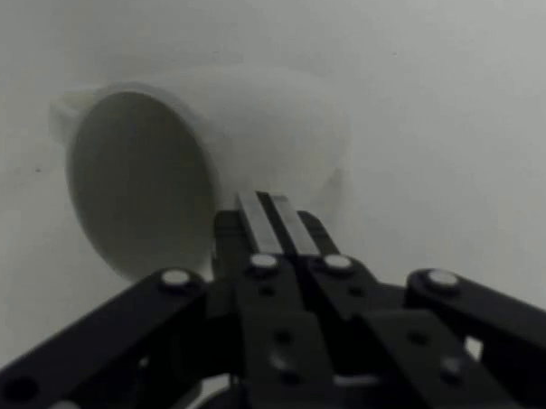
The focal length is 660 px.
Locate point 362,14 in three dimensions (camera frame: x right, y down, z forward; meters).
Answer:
(0.038, -0.082, 0.293)

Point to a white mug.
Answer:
(232,138)

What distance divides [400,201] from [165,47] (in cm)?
13.7

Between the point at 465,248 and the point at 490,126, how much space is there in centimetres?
6.3

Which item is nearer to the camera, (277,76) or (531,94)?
(277,76)

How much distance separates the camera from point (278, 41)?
288 mm

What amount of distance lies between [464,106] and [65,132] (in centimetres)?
18.2

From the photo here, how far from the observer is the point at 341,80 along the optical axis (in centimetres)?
30.2

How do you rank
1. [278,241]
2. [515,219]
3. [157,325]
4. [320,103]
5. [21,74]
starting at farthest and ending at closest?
1. [515,219]
2. [320,103]
3. [21,74]
4. [278,241]
5. [157,325]

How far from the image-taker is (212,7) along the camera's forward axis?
0.903ft

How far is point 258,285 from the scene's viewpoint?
0.388 feet

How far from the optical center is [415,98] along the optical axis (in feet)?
1.032

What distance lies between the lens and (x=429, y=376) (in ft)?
0.310

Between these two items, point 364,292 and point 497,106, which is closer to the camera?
point 364,292

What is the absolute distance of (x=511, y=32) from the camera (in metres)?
0.313

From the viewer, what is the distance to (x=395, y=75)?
30.8 cm

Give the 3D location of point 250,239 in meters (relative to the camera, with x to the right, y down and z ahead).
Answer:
(-0.005, 0.008, 0.146)

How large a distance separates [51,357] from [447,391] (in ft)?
0.178
